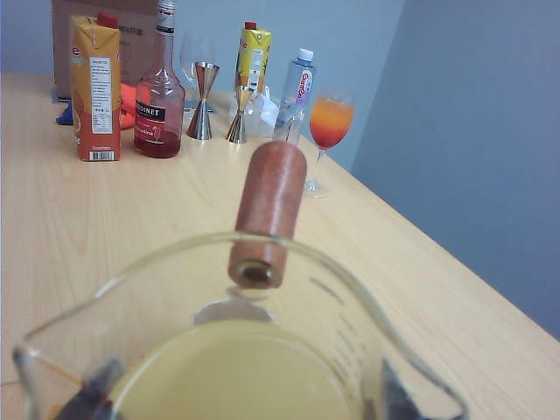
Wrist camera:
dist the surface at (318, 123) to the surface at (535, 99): 4ft
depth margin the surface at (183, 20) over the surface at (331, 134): 3ft
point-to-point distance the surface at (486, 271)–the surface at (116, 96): 6ft
